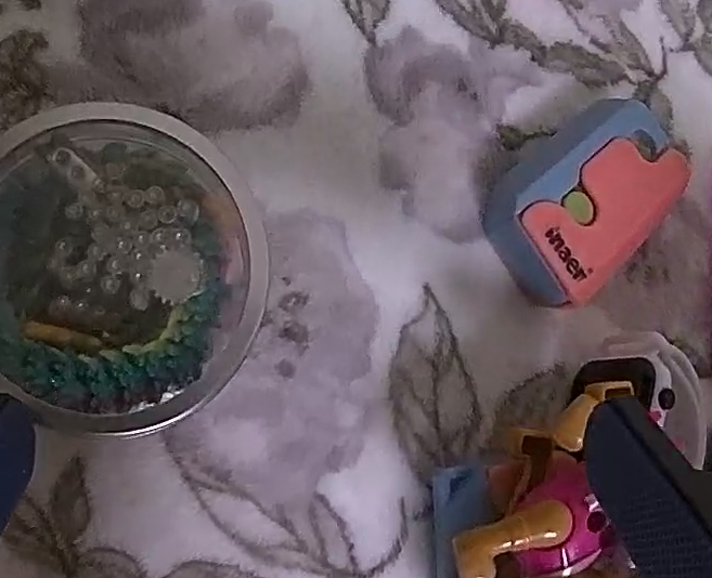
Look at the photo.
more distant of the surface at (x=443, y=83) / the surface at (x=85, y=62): The surface at (x=443, y=83)
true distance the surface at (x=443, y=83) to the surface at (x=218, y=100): 69 mm
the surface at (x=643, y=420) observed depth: 105 mm
